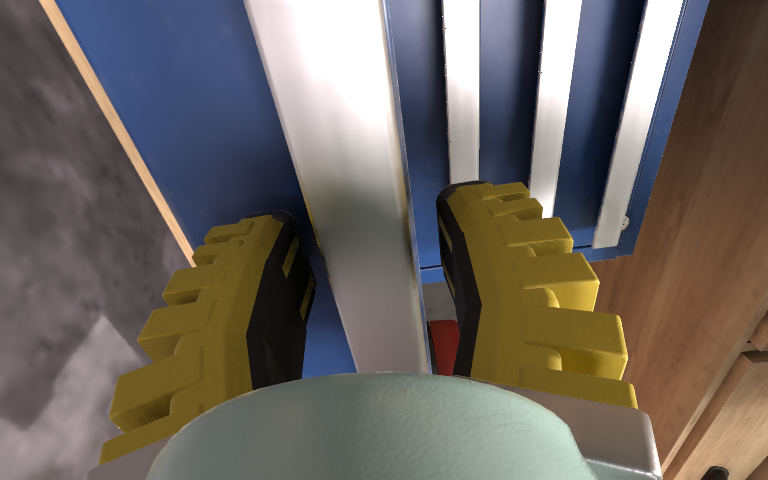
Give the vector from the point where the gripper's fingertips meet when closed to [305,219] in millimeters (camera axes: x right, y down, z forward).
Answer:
(-23, -13, 16)

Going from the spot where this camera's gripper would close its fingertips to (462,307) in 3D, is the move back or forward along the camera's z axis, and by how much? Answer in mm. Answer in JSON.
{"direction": "back", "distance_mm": 30}

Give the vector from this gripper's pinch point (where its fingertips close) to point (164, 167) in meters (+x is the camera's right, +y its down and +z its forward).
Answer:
(-0.065, -0.028, 0.003)

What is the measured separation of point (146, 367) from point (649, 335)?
0.696 meters

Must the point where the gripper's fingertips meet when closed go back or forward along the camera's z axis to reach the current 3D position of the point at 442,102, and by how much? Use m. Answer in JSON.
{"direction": "forward", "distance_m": 0.197}

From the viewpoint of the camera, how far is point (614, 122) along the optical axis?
331 mm

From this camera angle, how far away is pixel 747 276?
40.6 cm

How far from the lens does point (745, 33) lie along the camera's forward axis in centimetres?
37.1

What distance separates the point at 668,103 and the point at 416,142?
0.209m

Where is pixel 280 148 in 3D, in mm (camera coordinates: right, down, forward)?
(-32, -28, 119)

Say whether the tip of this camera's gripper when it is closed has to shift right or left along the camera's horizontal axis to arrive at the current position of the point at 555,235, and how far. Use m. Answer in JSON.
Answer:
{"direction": "right", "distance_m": 0.042}

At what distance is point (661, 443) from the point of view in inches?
23.62

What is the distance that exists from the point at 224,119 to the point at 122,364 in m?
0.466

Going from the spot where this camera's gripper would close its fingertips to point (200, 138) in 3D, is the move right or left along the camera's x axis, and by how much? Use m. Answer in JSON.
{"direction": "left", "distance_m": 0.051}

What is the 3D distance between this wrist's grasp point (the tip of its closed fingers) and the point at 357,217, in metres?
0.026

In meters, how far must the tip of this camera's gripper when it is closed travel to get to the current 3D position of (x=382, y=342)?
0.027

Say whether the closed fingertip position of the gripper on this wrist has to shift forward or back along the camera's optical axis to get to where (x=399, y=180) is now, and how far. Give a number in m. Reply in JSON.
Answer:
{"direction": "back", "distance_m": 0.029}

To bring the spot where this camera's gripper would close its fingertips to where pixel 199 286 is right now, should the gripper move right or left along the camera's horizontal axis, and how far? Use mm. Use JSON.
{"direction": "left", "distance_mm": 40}

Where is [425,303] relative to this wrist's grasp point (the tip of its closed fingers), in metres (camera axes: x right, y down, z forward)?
(0.127, 0.183, 1.041)

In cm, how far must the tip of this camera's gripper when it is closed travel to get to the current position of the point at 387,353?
3.2
